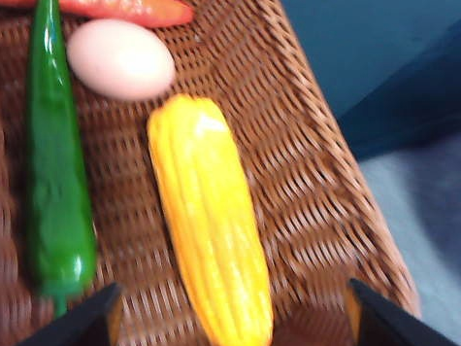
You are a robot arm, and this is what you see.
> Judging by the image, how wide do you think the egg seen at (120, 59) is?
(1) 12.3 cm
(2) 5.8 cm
2
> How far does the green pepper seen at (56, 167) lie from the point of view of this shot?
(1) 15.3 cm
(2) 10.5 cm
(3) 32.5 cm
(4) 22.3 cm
4
